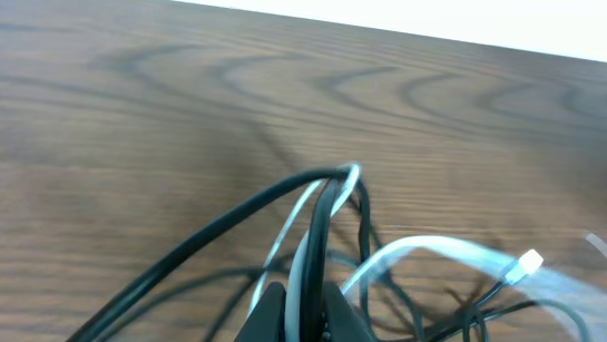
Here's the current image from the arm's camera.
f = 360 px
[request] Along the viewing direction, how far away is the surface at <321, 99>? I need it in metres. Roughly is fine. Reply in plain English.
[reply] The distance from the camera to the surface at <321, 99> is 0.37m.
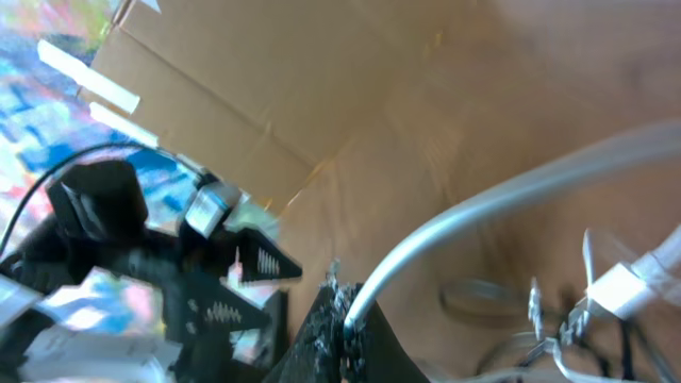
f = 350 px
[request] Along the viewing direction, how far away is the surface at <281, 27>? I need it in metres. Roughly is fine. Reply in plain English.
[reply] The distance from the camera to the surface at <281, 27> is 0.81m.
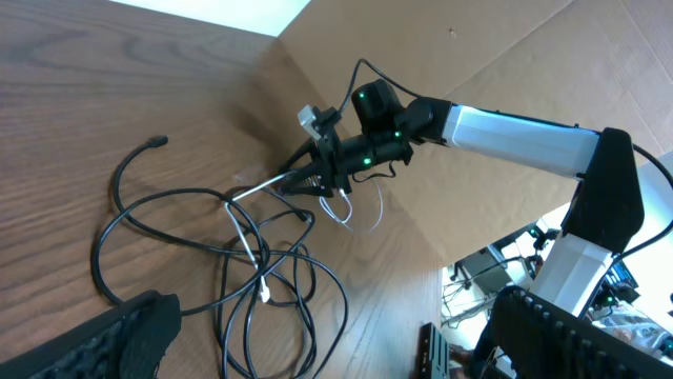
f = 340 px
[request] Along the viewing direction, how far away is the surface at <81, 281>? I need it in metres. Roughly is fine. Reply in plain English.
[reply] The distance from the camera to the surface at <81, 281> is 0.27m.
